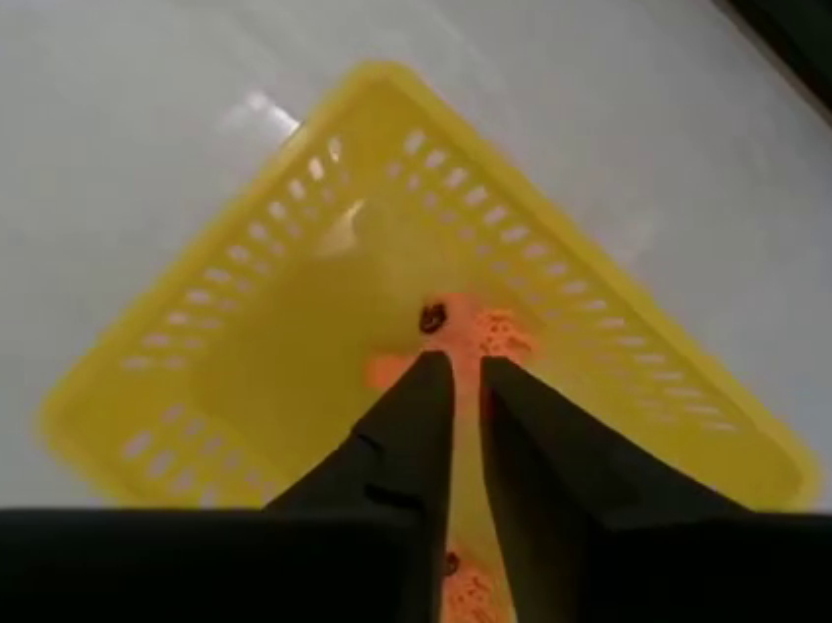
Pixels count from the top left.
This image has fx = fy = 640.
aligned with the yellow basket at [244, 358] within 3 centimeters? (Y/N) N
Suppose you drive the end effector forward by 16 centimeters. Would you still come up short of the orange decoration at [449, 327]? (Y/N) N
How far ahead of the fingertips, along the gripper's axis, is the yellow basket at [244, 358]? Answer in a sentence. The gripper's remaining advance to be level with the yellow basket at [244, 358] is 8.0 centimeters.
